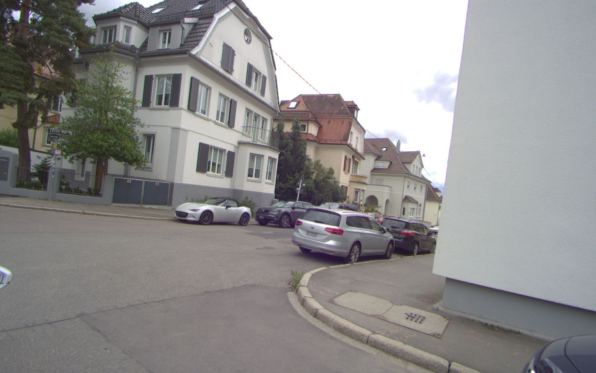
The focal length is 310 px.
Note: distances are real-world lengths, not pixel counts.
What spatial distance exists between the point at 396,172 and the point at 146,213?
145 ft

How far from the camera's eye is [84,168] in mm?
18865

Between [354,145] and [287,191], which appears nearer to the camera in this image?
[287,191]

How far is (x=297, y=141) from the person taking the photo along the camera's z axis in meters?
30.6

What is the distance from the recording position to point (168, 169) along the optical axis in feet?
55.7

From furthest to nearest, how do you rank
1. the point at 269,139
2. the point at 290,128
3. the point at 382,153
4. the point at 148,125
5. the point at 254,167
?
the point at 382,153
the point at 290,128
the point at 269,139
the point at 254,167
the point at 148,125

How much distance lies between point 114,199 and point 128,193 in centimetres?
66

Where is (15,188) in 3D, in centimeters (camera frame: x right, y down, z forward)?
(-1223, -28, 1318)

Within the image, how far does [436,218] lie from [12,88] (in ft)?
233

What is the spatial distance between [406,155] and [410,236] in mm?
46856

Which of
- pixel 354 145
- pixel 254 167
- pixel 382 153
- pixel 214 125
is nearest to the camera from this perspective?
pixel 214 125

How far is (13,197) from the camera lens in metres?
12.8

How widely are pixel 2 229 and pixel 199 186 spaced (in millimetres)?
11706

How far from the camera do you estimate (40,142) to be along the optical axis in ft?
98.5

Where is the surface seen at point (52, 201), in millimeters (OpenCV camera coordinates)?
(-10542, 290, 13073)

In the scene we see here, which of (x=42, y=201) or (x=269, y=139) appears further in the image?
(x=269, y=139)

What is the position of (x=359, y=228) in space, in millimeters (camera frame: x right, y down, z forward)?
(1736, 941, 8822)

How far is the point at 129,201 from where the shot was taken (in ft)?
49.2

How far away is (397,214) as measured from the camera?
5108 cm

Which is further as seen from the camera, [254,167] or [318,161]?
[318,161]

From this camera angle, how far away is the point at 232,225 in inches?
594

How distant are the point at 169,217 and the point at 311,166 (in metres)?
16.7

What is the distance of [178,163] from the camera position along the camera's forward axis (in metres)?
16.9
